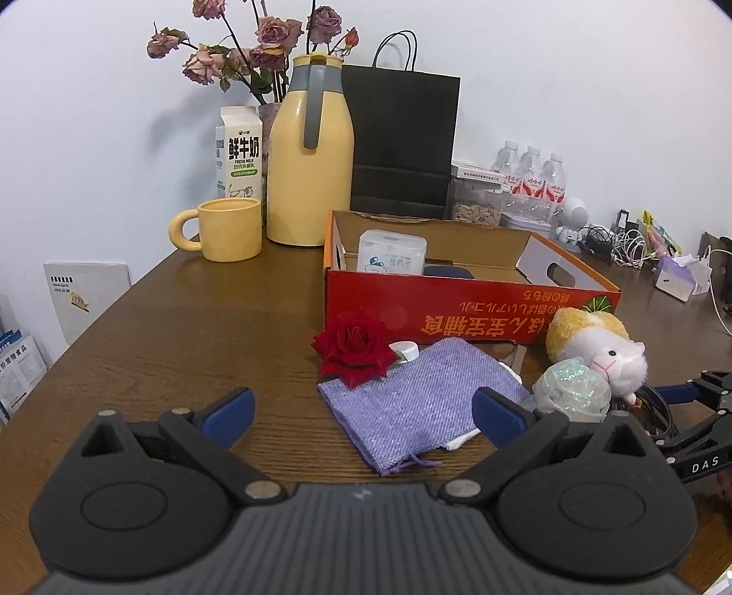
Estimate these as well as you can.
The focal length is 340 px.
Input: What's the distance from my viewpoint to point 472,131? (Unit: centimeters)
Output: Maybe 67.1 cm.
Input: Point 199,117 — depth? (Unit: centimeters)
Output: Estimated at 63.6 cm.
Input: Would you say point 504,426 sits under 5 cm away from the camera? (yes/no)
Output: no
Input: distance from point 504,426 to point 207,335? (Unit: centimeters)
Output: About 27.5 cm apart.
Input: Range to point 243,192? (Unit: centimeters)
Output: Looks like 56.6 cm.
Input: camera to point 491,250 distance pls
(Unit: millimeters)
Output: Its depth is about 510 mm.
